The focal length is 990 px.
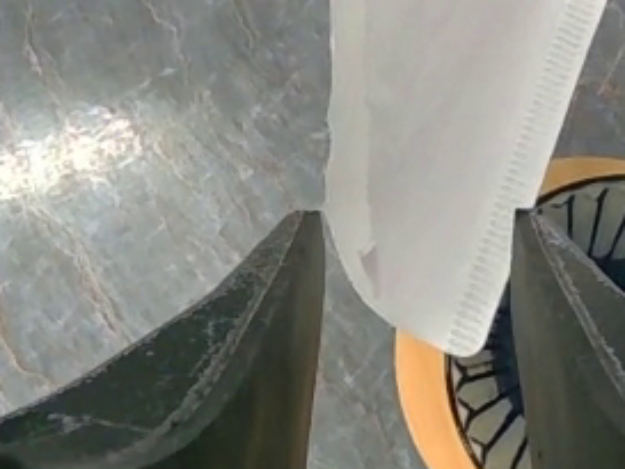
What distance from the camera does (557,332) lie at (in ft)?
0.336

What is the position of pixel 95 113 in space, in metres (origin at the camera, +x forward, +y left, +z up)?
(0.460, 0.097, 0.056)

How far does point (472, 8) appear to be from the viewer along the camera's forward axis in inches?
6.36

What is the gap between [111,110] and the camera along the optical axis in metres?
0.459

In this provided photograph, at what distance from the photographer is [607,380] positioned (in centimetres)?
8.4

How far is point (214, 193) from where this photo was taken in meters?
0.454

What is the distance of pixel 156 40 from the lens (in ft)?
1.511

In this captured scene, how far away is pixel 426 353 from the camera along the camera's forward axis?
298mm

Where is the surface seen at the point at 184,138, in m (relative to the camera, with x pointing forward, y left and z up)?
(0.457, 0.057, 0.045)

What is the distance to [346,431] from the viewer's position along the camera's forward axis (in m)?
0.444

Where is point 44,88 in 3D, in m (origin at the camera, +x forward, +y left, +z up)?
(0.462, 0.121, 0.068)

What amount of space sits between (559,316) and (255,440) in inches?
1.37

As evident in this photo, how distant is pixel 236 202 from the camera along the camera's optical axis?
1.487 feet

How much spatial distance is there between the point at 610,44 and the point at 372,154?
32.7 cm
